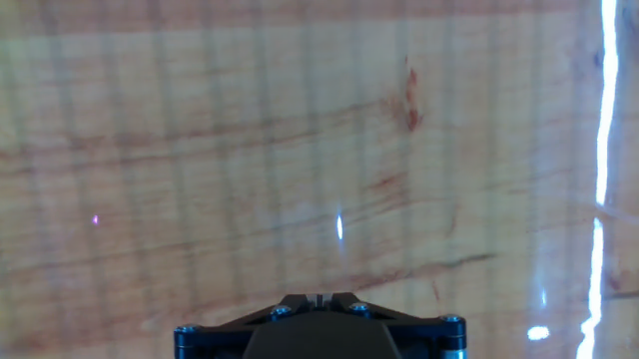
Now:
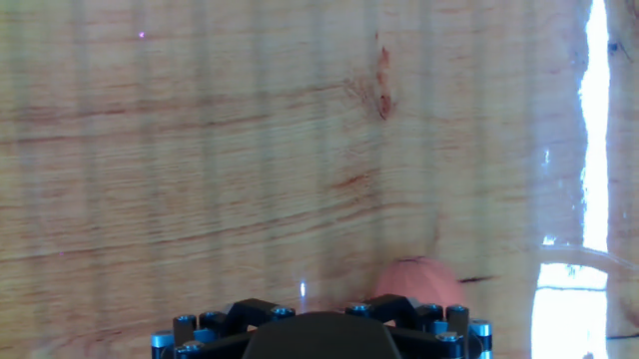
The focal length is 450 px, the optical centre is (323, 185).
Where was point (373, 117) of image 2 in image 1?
[403, 129]
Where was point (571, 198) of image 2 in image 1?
[568, 188]
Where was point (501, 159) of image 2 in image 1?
[510, 158]
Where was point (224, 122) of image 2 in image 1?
[282, 139]
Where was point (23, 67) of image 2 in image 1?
[119, 102]
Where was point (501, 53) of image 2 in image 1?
[512, 70]
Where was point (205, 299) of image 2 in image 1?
[272, 278]
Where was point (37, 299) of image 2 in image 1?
[143, 282]
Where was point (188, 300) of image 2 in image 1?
[259, 279]
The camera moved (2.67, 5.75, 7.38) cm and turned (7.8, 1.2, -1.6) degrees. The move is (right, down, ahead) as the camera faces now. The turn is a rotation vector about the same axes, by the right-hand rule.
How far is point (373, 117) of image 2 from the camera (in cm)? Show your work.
Same point in image 1: (403, 129)
Lens distortion: small
Corrected for the turn = (403, 129) rotated by (-7.8, -1.2, 1.6) degrees = (393, 193)
Shift in y = 193 - 117 = 76 px
Pixels from centre = 193 - 185 = 8 px
Depth = (focal length * move down - pixels from centre * move ahead) / shift = (450 * 5.75 - 8 * 7.38) / 76 = (2587.5 - 59.04) / 76 = 2528.46 / 76 = 33.3 cm
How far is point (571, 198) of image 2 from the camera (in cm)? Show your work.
Same point in image 1: (568, 188)
Lens distortion: small
Corrected for the turn = (568, 188) rotated by (-7.8, -1.2, 1.6) degrees = (558, 256)
Shift in y = 256 - 198 = 58 px
Pixels from centre = 256 - 185 = 71 px
Depth = (focal length * move down - pixels from centre * move ahead) / shift = (450 * 5.75 - 71 * 7.38) / 58 = (2587.5 - 523.98) / 58 = 2063.52 / 58 = 35.6 cm
